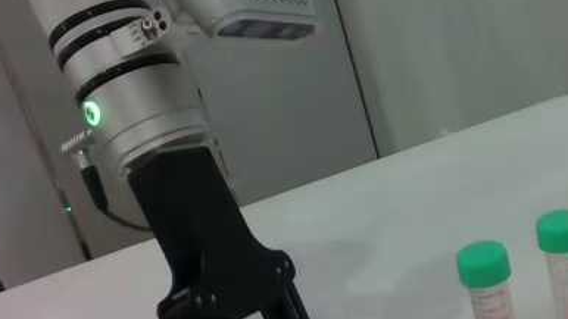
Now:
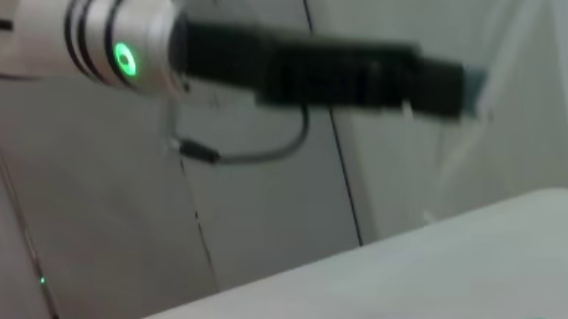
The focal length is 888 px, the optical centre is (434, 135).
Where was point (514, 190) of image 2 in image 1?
[532, 100]
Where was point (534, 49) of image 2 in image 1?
out of view
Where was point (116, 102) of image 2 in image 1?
hidden
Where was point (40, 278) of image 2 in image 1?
[66, 207]
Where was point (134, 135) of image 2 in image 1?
hidden
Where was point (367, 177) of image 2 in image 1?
[383, 95]
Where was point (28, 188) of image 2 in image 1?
[48, 118]
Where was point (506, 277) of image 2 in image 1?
[528, 180]
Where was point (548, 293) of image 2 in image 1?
out of view
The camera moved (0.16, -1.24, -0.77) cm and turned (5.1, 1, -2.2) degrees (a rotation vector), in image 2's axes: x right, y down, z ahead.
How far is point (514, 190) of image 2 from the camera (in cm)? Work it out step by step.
Match in image 1: (532, 100)
Lens distortion: small
With the camera's turn undone = (532, 100) rotated by (-5.1, -1, 2.2) degrees = (516, 183)
Disparity in y = 183 - 190 = -7 px, too small to triangulate
Depth: about 140.2 cm
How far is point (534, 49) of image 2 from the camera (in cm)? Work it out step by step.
Match in image 1: out of view, so can't triangulate
Depth: about 121.6 cm
